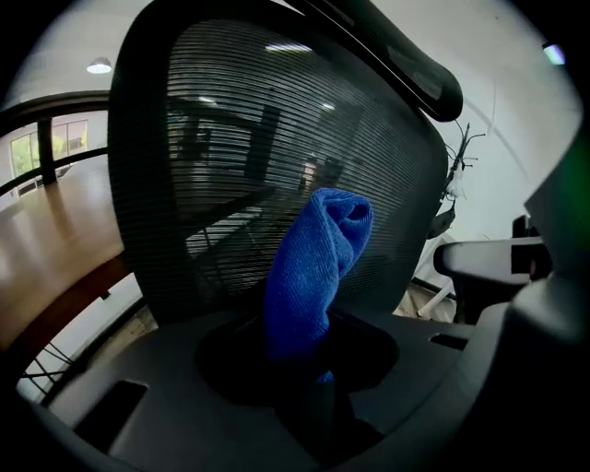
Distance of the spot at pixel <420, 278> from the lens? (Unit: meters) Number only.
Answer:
1.367
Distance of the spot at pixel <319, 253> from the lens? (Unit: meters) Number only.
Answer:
0.074
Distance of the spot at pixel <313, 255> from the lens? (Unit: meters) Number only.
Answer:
0.074
